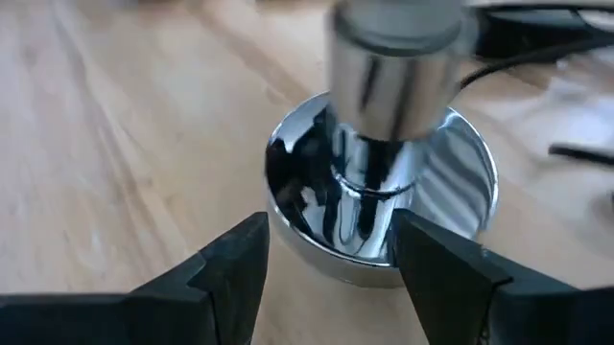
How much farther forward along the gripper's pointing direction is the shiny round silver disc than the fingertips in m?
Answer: 0.007 metres
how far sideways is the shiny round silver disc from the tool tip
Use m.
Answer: right 0.006 metres
